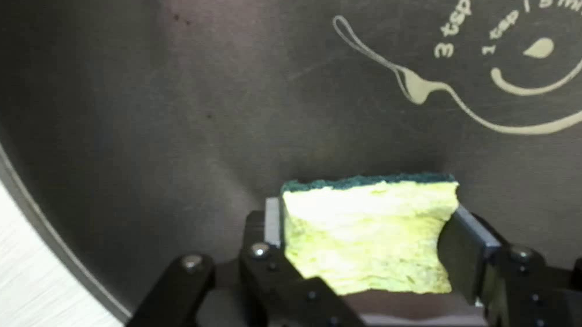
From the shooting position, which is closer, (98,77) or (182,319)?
(182,319)

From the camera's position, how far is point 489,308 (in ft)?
0.42

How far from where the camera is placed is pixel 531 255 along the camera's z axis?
0.12 meters

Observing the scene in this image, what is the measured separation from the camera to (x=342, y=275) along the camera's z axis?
0.16 meters

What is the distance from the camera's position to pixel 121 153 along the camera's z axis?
0.521 feet

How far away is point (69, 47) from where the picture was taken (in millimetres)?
137

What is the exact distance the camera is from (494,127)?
0.15m

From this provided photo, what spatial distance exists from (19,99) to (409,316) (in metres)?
0.17

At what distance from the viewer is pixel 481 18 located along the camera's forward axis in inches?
5.26

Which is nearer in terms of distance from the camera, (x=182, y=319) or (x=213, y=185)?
(x=182, y=319)

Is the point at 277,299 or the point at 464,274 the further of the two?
the point at 464,274

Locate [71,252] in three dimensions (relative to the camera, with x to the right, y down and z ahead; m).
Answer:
(-0.070, 0.029, 0.134)

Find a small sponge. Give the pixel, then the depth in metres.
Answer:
[372, 238], 0.154 metres

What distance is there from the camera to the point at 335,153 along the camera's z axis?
0.17m

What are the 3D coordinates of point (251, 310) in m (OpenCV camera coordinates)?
(-0.011, 0.041, 0.116)

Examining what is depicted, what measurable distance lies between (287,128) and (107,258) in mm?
79

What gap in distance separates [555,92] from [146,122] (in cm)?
14.4

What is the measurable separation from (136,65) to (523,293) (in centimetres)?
14.1

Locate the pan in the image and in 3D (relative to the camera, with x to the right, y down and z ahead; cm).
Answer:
(186,111), at (-4.0, -2.0, 16.4)
